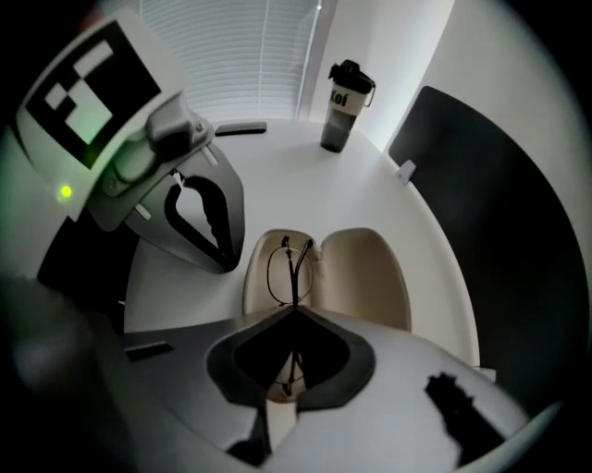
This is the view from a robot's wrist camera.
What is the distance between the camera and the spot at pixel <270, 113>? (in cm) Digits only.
42.6
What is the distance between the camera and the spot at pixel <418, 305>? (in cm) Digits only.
16.2
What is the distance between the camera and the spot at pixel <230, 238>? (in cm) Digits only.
12.5
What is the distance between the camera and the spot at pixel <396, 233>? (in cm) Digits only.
22.4
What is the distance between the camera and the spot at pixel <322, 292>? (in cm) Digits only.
14.6
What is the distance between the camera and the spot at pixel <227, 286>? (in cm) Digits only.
14.8
